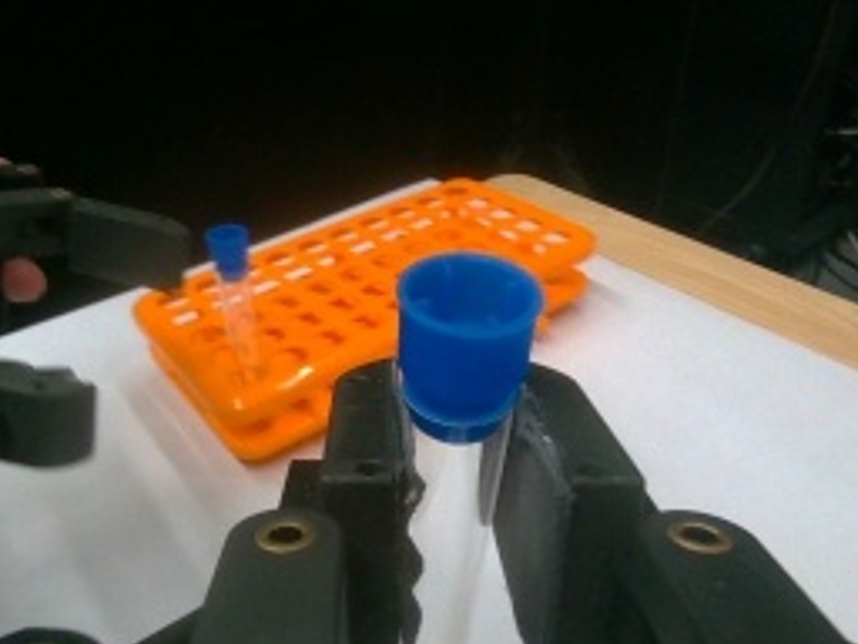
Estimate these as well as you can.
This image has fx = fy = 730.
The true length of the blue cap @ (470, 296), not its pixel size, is 2 centimeters.
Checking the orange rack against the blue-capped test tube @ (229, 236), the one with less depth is the blue-capped test tube.
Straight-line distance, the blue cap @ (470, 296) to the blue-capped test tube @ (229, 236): 24 centimeters.
